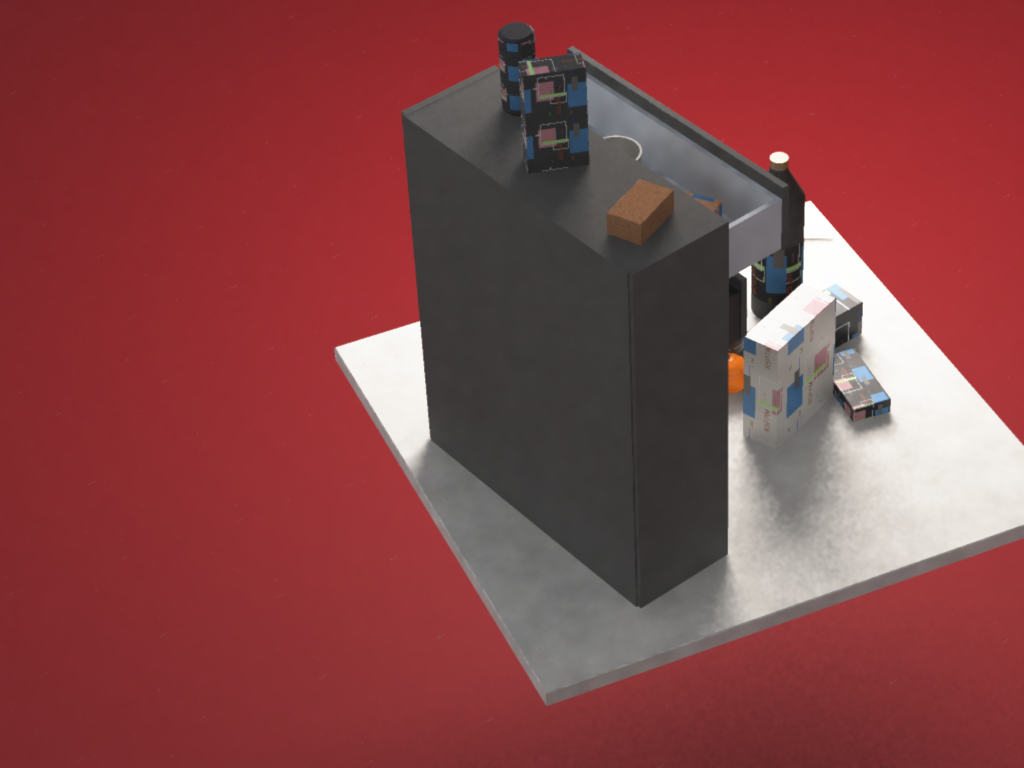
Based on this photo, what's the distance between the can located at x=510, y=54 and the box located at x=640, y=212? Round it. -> Approximately 35cm
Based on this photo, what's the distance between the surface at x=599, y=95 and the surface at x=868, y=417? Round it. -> Approximately 72cm
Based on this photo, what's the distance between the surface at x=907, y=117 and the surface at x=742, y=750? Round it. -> Approximately 195cm
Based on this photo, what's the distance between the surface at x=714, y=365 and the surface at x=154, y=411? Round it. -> Approximately 198cm
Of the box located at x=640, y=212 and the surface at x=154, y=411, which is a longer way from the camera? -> The surface at x=154, y=411
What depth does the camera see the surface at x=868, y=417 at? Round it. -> Approximately 462cm
